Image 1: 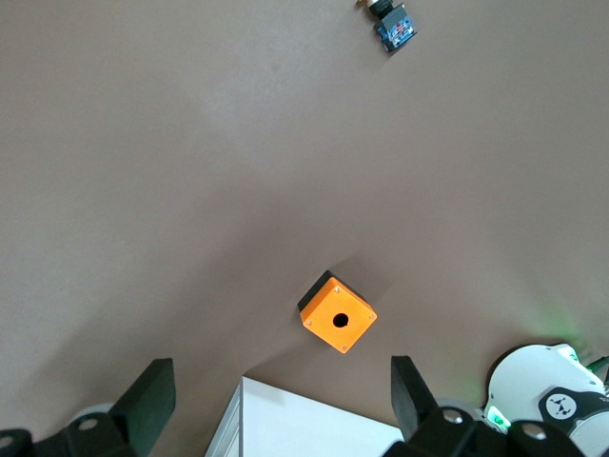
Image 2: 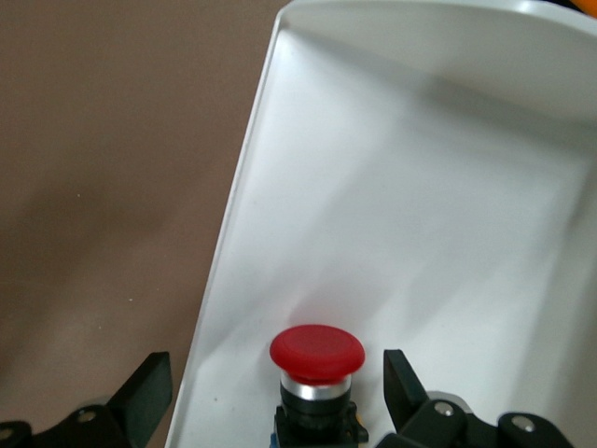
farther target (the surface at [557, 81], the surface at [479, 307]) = the surface at [479, 307]
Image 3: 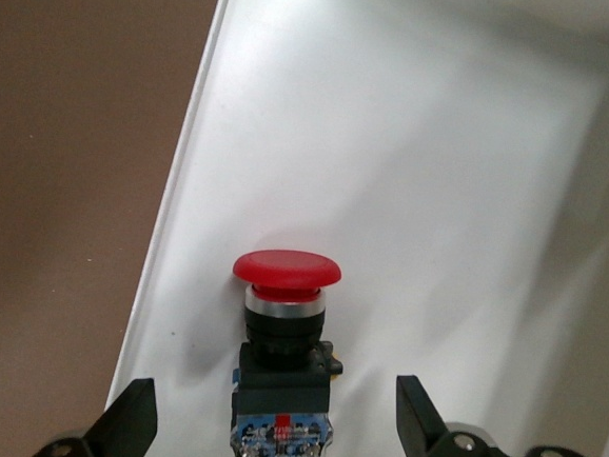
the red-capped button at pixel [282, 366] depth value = 0.14m
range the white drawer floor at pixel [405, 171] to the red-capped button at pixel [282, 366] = 0.09m
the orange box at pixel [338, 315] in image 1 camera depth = 0.50m
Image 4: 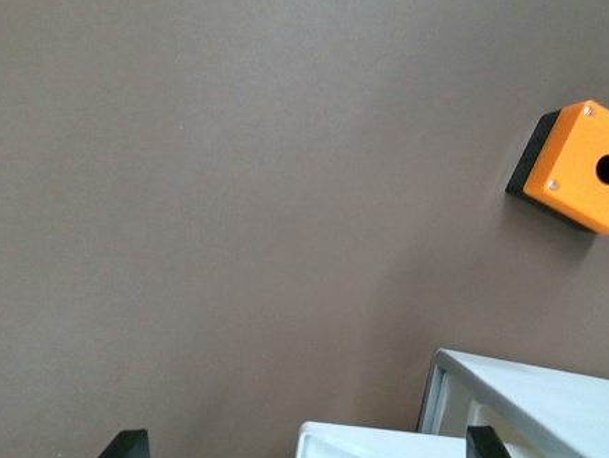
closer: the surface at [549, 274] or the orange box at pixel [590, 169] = the orange box at pixel [590, 169]
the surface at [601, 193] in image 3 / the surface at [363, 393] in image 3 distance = 0.14m
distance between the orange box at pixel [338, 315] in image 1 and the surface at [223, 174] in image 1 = 0.24m
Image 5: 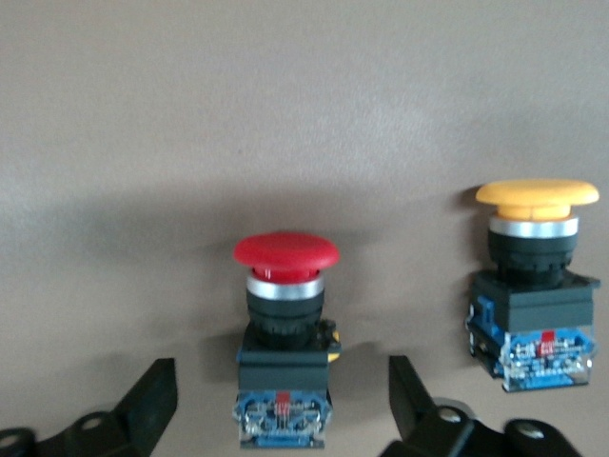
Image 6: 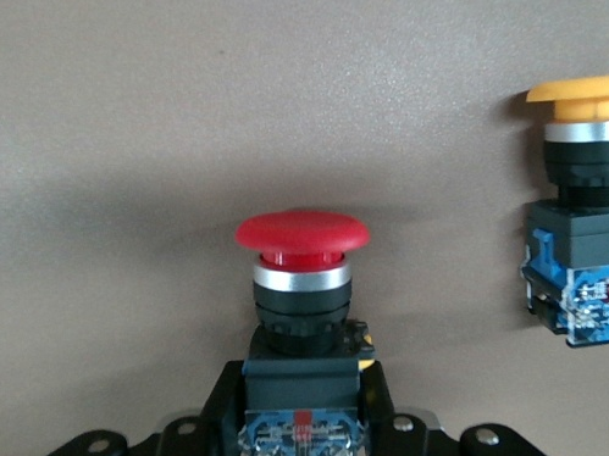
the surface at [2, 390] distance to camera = 0.17m
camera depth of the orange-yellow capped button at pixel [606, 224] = 0.12m
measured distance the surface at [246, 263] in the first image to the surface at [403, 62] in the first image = 0.35m
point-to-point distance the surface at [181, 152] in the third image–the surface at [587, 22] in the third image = 0.18m
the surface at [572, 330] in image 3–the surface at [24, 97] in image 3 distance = 0.36m
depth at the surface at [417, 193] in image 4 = 0.42m
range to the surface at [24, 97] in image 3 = 0.28m
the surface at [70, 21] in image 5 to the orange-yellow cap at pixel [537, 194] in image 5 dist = 0.18m
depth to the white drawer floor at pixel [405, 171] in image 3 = 0.17m
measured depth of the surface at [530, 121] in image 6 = 0.15m
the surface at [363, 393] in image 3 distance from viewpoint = 0.18m
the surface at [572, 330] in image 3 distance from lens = 0.19m
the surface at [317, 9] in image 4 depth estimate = 0.41m
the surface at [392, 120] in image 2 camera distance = 0.16m
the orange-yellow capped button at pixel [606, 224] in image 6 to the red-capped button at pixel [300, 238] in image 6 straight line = 0.08m
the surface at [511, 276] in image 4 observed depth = 0.43m
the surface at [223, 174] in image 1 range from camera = 0.49m
